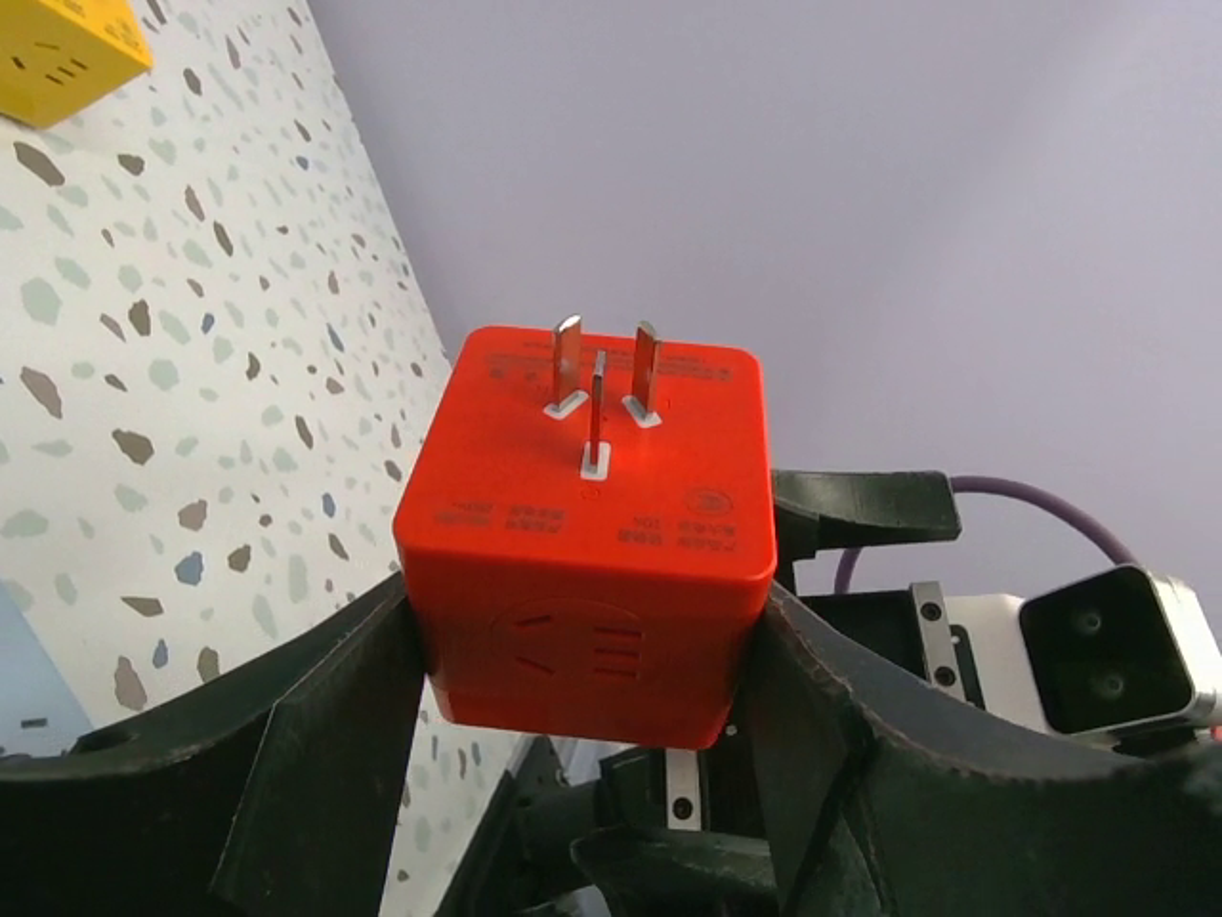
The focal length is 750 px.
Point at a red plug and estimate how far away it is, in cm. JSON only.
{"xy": [583, 526], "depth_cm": 11.5}
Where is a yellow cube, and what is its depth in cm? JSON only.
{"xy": [69, 52], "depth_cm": 28.6}
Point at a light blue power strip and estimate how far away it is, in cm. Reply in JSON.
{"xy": [44, 717], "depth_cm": 20.9}
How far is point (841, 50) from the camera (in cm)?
66.9
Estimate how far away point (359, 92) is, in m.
0.726
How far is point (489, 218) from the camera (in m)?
0.731
